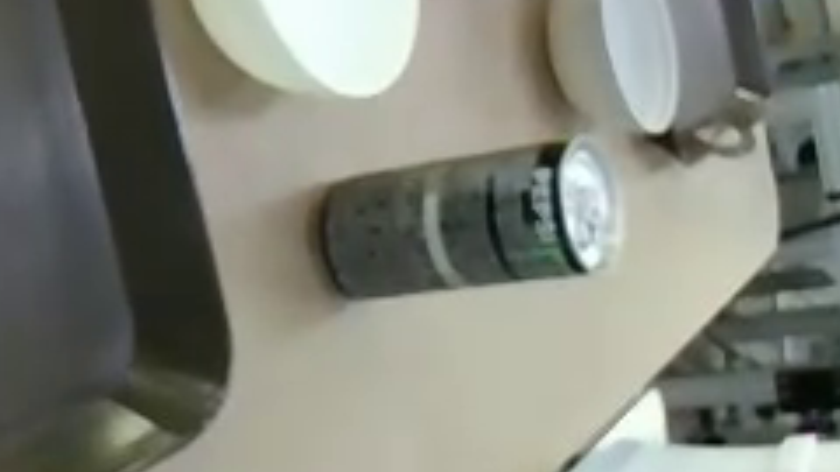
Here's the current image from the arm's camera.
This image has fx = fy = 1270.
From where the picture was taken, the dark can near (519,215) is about 44.6cm away.
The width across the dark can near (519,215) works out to 4.8cm.
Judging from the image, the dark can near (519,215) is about 11.8cm long.
